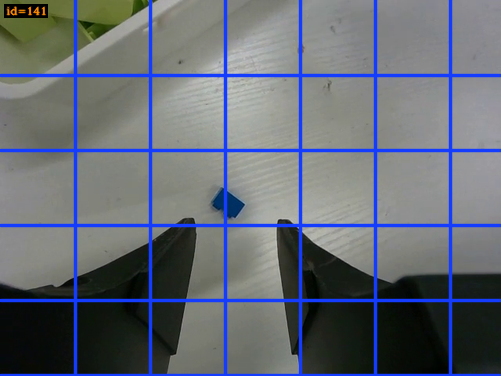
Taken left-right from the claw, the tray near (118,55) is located 46 millimeters to the left.
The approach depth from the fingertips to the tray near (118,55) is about 34 millimeters.
